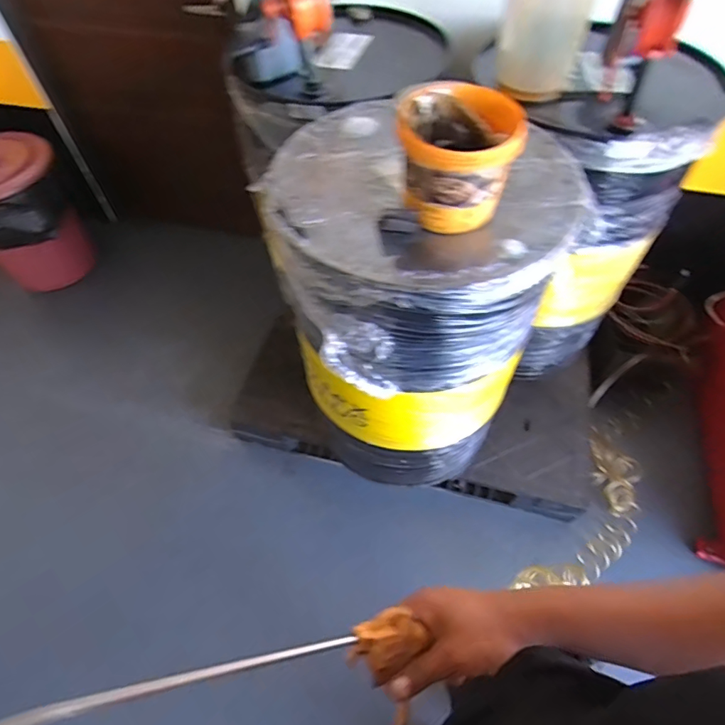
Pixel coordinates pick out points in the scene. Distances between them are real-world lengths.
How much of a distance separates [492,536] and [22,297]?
7.756 ft

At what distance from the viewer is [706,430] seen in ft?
4.57

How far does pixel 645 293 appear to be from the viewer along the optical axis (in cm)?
159.6

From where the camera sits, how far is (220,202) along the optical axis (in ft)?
7.22

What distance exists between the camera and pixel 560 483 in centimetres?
128.4

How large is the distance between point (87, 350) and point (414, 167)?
7.330 feet

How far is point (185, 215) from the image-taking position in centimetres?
226.6

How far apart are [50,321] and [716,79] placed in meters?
2.74

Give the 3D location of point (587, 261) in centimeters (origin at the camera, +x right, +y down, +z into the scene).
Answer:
(58.0, -26.1, 117.0)

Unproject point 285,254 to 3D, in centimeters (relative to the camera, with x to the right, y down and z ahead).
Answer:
(-13.3, -18.6, 78.0)

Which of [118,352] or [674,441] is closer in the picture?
[674,441]

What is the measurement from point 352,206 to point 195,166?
164.6 centimetres

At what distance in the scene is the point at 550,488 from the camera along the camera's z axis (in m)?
1.30

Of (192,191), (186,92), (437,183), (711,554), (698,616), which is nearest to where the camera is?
(698,616)

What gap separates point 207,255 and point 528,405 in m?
1.78

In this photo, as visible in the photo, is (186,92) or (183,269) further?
(183,269)

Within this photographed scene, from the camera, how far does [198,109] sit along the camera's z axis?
189.4 centimetres

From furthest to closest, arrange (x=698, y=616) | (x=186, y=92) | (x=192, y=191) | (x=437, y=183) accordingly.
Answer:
(x=192, y=191) → (x=186, y=92) → (x=437, y=183) → (x=698, y=616)

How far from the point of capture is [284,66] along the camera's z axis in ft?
3.46

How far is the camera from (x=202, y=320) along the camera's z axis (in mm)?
2513

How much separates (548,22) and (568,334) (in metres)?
0.80

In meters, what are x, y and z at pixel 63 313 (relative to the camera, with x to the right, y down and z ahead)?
(-1.515, -0.247, 2.299)

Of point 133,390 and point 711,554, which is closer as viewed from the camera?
point 711,554
